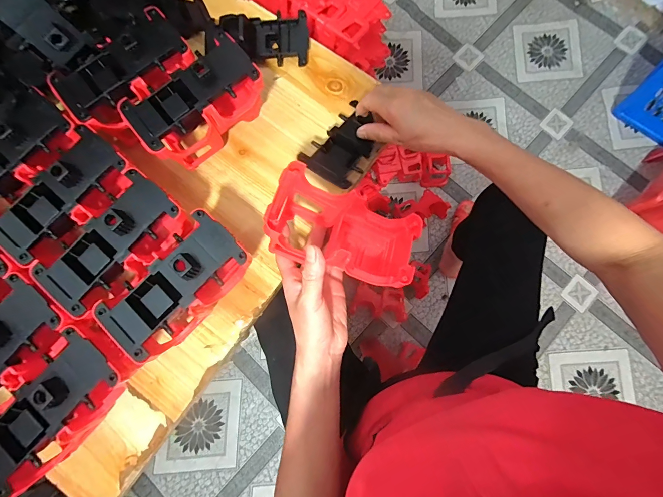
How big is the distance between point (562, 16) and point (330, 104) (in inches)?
48.20

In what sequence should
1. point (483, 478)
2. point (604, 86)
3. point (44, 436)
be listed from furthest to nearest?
1. point (604, 86)
2. point (44, 436)
3. point (483, 478)

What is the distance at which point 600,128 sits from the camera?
1034 mm

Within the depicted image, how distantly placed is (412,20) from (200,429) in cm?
146.3

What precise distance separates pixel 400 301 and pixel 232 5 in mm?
739

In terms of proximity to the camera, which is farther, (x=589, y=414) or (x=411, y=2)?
(x=411, y=2)

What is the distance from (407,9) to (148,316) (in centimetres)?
130.7

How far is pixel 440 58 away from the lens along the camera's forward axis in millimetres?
1102

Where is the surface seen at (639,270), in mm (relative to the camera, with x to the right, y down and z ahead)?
(286, 21, 298)

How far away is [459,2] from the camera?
1146 millimetres

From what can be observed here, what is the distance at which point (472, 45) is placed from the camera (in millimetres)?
1118

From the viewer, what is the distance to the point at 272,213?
0.303 metres

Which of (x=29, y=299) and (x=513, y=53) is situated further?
(x=513, y=53)

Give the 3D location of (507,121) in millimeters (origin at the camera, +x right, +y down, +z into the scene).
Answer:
(578, -414, 1051)

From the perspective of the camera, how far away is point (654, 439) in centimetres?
18.2

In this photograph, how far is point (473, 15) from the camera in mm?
1134

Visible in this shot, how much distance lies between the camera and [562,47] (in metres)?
1.101

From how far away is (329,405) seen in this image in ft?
1.133

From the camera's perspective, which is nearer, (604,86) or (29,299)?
(29,299)

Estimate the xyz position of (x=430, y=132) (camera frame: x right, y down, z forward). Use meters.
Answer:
(0.108, -0.127, 0.351)

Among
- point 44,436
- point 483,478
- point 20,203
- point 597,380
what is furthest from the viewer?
point 597,380

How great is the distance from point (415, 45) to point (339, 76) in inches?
32.46

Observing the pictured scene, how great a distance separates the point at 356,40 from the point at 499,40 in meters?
0.818
